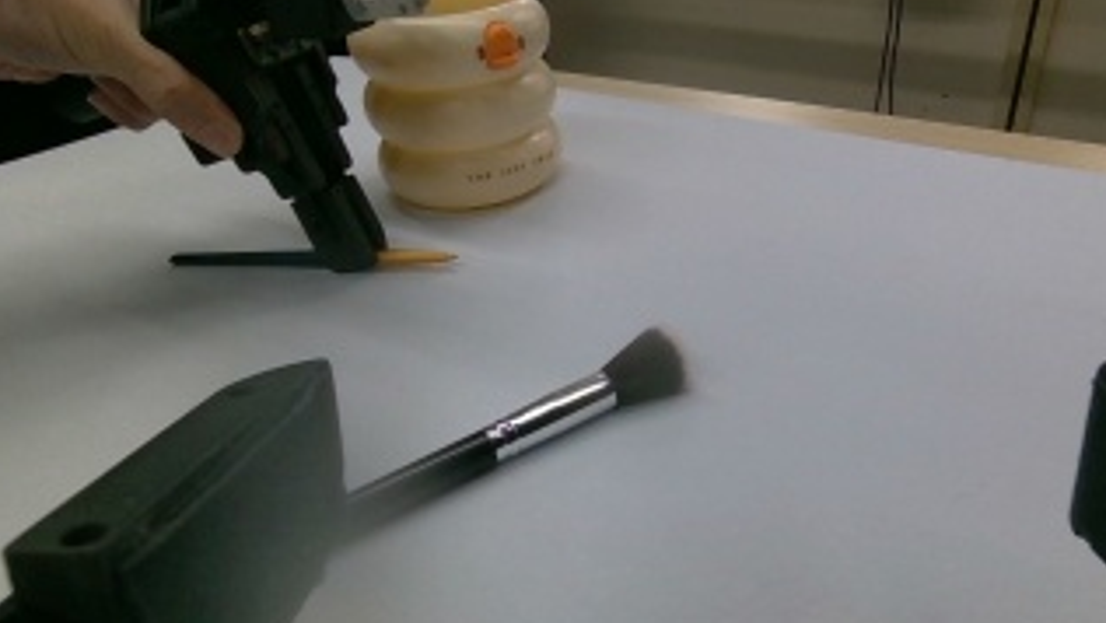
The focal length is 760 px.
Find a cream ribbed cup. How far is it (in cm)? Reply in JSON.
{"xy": [463, 89], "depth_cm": 36.9}
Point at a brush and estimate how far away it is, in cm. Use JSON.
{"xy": [642, 376], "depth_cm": 26.4}
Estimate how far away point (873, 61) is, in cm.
148.3
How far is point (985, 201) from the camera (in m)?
0.382
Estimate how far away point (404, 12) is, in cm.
31.4
